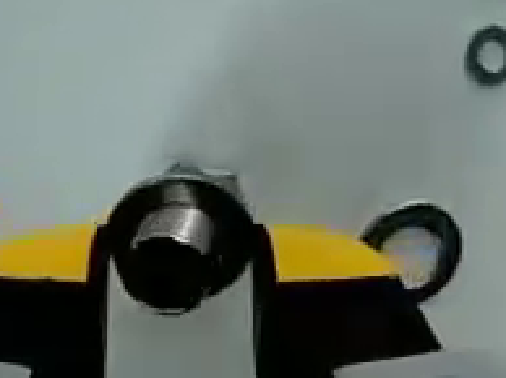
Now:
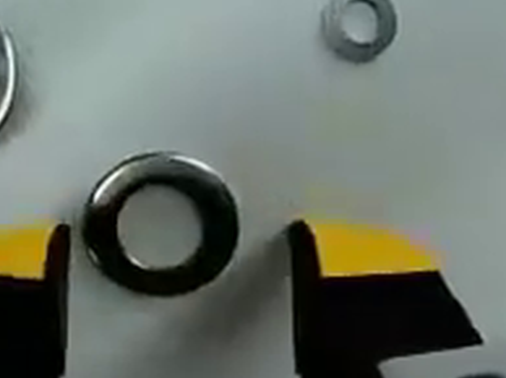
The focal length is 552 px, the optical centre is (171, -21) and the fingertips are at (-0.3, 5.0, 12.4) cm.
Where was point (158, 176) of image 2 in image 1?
[401, 220]
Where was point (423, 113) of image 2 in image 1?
out of view
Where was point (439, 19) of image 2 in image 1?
out of view
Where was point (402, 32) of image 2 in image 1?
out of view
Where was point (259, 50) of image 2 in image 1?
[422, 101]
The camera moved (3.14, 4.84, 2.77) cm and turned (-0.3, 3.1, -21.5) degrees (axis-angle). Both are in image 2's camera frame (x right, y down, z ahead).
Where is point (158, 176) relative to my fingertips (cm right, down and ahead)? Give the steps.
Match in image 1: (401, 220)
Lens distortion: too large to triangulate
Depth ≈ 12.6 cm
Right of the camera ≈ -0.3 cm
Down from the camera ≈ 4.7 cm
Offset = (right, down, depth) − fingertips = (-0.3, 4.7, 12.6) − (-0.3, 5.0, 12.4) = (0.0, -0.3, 0.2) cm
Is that point where the fingertips would close? yes
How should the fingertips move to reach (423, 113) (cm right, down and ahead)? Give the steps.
Match in image 1: out of view, so can't triangulate
Depth ≈ 12.9 cm
Right of the camera ≈ 6.5 cm
Down from the camera ≈ 3.5 cm
Offset = (right, down, depth) − fingertips = (6.5, 3.5, 12.9) − (-0.3, 5.0, 12.4) = (6.8, -1.5, 0.5) cm
Is that point where the fingertips would close? no
